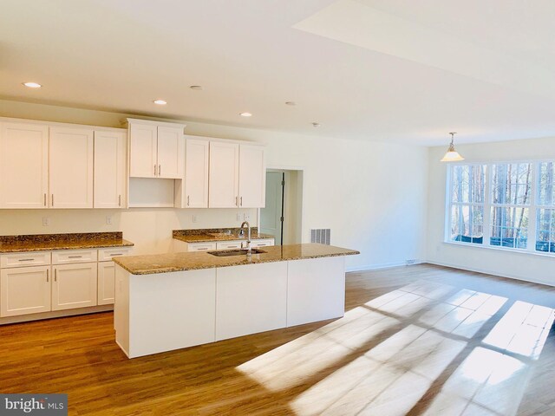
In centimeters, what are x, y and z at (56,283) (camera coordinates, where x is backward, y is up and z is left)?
(-470, -90, 261)

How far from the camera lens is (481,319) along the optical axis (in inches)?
195

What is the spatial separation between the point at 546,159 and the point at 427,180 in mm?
2419

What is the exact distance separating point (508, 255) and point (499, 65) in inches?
202

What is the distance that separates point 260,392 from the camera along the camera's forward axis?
3.08 meters

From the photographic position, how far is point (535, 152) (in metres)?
7.23

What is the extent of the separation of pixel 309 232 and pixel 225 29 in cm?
518

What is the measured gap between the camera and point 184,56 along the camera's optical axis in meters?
3.10

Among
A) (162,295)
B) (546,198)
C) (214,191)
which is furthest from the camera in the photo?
(546,198)

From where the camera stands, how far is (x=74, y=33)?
106 inches

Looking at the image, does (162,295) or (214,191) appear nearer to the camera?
(162,295)

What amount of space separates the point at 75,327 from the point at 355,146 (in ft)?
18.9

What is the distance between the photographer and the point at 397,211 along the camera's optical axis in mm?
8609

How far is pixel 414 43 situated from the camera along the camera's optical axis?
10.1 ft

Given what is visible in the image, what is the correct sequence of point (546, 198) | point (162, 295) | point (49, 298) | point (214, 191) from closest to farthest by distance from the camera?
1. point (162, 295)
2. point (49, 298)
3. point (214, 191)
4. point (546, 198)

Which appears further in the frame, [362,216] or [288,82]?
[362,216]

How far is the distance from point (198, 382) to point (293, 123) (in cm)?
400

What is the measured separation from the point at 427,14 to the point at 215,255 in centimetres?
302

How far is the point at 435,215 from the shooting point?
29.4 feet

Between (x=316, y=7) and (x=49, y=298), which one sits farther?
(x=49, y=298)

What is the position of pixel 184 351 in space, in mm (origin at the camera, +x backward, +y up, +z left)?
(-3848, -1389, 903)

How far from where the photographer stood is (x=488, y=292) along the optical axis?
638 cm

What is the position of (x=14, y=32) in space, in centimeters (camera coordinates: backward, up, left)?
(-269, 119, 178)
